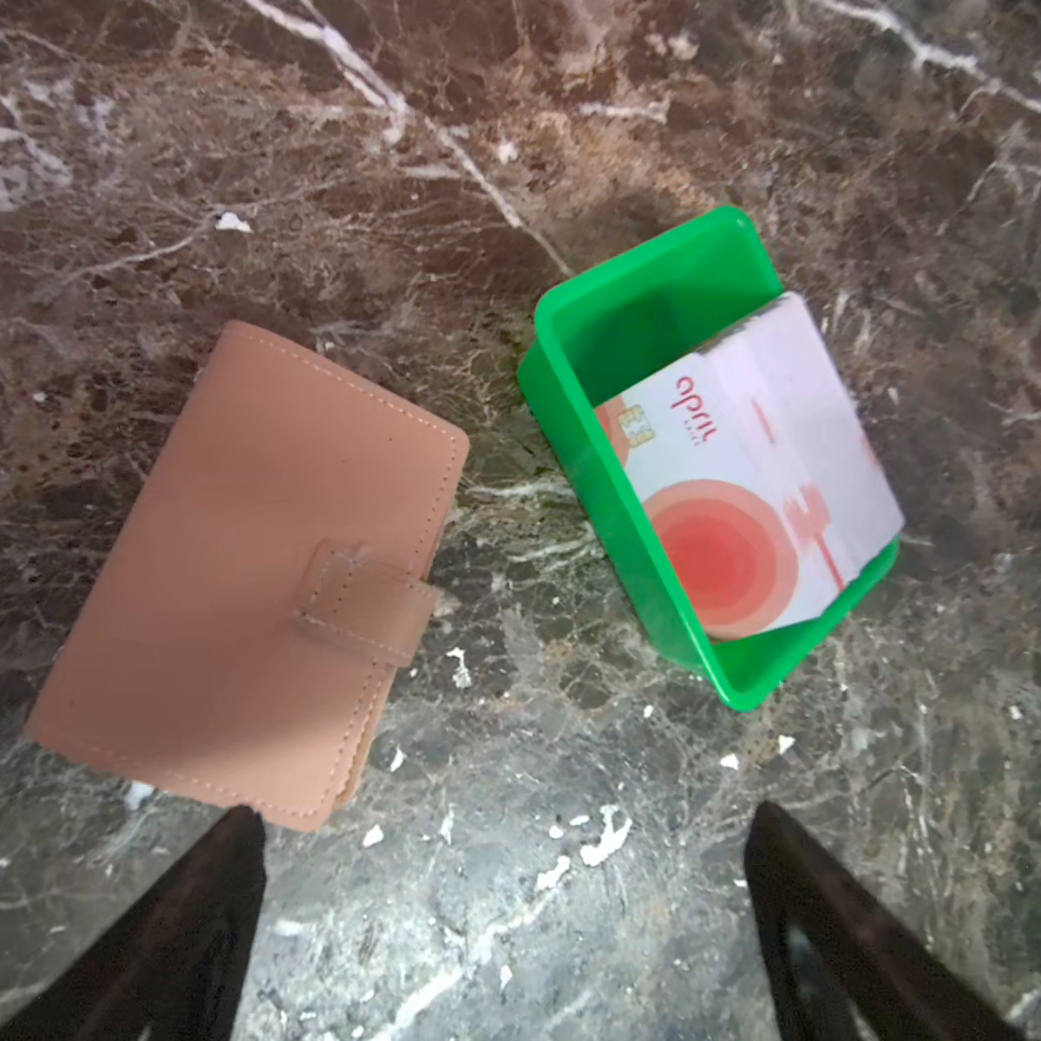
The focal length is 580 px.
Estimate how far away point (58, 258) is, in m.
0.16
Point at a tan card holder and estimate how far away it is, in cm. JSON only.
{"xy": [240, 578], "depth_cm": 14.2}
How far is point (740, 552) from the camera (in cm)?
18.1
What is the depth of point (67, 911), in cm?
14.2
